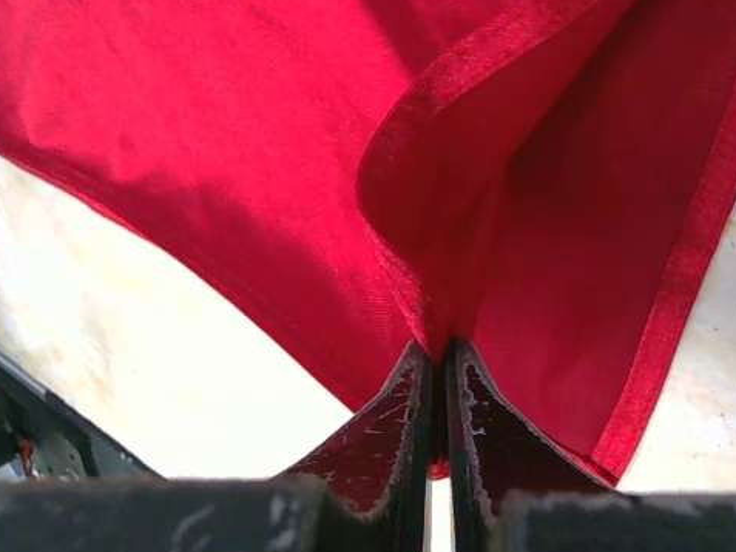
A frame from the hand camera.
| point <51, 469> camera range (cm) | 50.6 |
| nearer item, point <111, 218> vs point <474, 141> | point <474, 141> |
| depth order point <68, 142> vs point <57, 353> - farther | point <57, 353> |
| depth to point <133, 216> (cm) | 28.6 |
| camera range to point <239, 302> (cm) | 26.6 |
